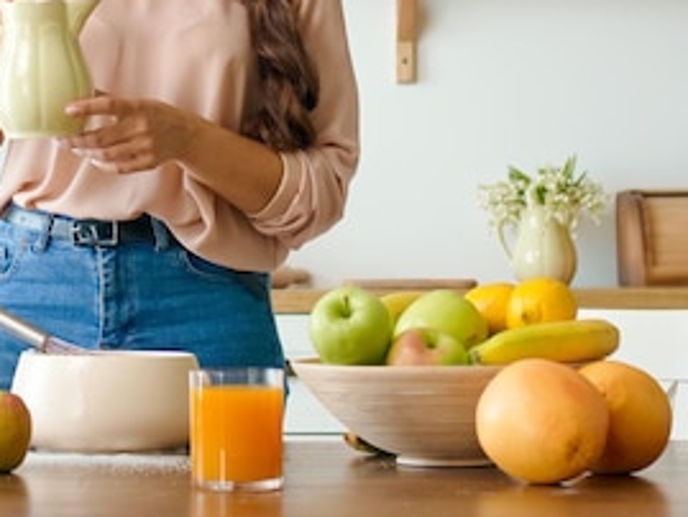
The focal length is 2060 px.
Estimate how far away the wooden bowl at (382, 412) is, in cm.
149.0
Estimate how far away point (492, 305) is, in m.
1.609
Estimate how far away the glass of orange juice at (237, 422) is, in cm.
138.9
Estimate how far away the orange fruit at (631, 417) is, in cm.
144.4
